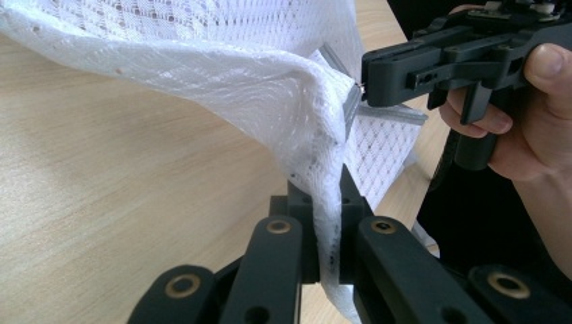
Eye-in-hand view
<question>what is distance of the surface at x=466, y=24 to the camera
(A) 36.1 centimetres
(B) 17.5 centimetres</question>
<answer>(B) 17.5 centimetres</answer>
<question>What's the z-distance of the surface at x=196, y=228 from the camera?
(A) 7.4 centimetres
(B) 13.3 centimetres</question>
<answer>(B) 13.3 centimetres</answer>
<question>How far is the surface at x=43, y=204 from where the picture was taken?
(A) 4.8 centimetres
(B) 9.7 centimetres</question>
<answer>(B) 9.7 centimetres</answer>
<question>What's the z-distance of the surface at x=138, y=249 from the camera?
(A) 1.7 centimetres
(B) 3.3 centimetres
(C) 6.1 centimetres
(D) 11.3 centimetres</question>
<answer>(D) 11.3 centimetres</answer>
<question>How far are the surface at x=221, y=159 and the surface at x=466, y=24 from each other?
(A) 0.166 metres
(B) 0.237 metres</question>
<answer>(A) 0.166 metres</answer>
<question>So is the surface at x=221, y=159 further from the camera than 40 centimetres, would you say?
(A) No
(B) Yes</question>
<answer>(A) No</answer>
